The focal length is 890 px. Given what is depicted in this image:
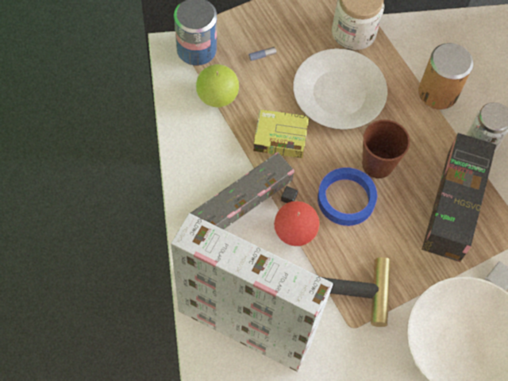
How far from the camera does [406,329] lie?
1.432 metres

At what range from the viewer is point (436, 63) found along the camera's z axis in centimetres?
152.2

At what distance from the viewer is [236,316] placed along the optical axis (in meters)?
1.301

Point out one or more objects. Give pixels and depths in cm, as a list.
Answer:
- box [459,198]: 145.5 cm

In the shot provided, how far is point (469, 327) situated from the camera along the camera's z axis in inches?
56.43

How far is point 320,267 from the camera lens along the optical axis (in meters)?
1.469

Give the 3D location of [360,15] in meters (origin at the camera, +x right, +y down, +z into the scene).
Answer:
(0.188, -0.308, 1.566)

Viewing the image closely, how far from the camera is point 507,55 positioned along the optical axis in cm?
167.3

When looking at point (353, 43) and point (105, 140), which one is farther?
point (105, 140)

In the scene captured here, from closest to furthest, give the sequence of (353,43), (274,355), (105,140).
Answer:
1. (274,355)
2. (353,43)
3. (105,140)

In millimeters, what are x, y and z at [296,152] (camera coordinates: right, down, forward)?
(73, -67, 1537)

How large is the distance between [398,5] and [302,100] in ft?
1.850

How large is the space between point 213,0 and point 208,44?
14.80 inches

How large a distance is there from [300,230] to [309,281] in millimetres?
281

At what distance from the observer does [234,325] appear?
4.402 feet

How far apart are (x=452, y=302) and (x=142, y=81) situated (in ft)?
4.966

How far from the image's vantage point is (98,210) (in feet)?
8.216

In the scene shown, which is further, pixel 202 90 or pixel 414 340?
pixel 202 90
